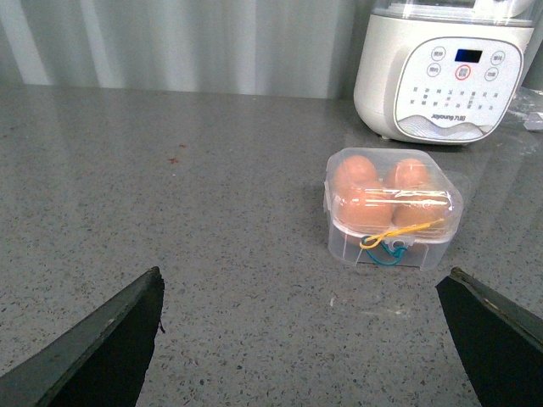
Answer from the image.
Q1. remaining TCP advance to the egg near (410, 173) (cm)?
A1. 18.4 centimeters along the approach axis.

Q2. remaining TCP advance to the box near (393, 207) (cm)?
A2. 13.9 centimeters along the approach axis.

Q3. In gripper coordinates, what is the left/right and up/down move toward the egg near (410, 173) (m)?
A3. Aligning the claw with the egg near (410, 173) in gripper coordinates takes 0.109 meters to the right and 0.047 meters down.

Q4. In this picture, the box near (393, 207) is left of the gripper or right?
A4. Confirmed: right.

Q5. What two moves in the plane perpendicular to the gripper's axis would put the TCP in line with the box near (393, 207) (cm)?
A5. Shift 8.1 centimeters to the right and 5.4 centimeters down.

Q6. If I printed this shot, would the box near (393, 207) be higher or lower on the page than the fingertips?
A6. The box near (393, 207) is higher in the shot.

